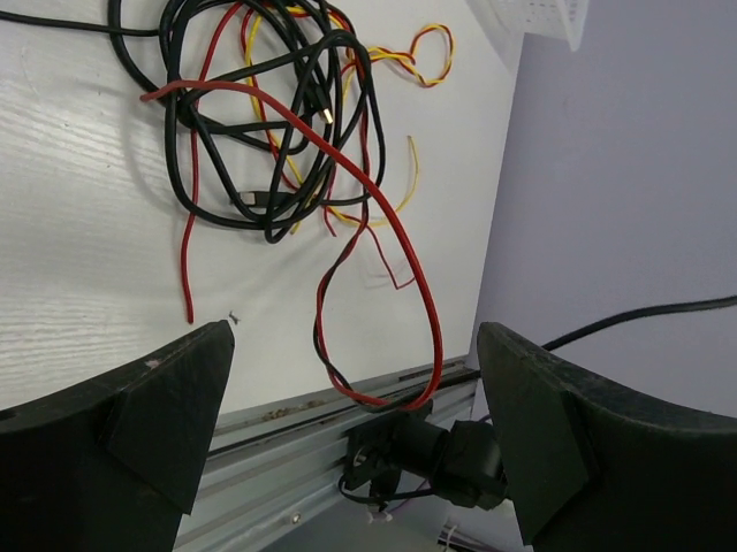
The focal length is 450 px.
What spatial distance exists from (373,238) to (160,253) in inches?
9.11

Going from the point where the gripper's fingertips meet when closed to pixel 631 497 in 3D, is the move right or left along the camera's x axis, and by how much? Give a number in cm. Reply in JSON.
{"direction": "right", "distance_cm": 4.3}

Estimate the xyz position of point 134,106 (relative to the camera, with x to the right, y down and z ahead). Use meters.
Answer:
(-0.124, -0.092, 0.234)

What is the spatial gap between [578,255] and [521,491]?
705mm

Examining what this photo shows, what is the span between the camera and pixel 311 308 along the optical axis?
389mm

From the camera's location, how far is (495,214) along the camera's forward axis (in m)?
0.814

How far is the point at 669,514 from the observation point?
0.195ft

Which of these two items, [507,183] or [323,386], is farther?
[507,183]

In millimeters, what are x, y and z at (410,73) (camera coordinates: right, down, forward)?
(38, -206, 441)

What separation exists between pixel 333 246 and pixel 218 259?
0.409 ft

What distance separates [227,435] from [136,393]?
26.6cm

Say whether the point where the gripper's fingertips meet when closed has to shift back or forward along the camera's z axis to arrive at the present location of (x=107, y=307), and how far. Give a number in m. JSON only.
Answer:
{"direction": "forward", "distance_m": 0.090}

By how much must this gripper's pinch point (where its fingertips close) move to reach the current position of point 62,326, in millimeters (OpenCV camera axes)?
(-148, 6, 73)

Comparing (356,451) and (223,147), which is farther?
(356,451)

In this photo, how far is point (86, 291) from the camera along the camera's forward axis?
0.229 meters

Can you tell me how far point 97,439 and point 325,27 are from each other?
32.4 centimetres

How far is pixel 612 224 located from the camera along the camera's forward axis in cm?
71.6

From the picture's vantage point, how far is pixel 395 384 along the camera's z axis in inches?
22.10

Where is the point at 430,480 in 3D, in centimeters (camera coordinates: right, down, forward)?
(6.5, 22.2, 50.3)

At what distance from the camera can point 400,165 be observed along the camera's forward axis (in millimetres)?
474

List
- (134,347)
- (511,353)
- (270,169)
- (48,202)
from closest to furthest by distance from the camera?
(511,353), (48,202), (134,347), (270,169)

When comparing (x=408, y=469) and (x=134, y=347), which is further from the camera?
(x=408, y=469)

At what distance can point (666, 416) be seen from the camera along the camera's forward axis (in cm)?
7.0

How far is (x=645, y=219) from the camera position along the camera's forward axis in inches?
27.29

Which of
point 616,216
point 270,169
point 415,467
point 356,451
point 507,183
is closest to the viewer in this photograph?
point 270,169

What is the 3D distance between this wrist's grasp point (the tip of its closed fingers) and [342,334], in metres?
0.290

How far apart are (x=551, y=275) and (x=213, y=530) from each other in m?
0.631
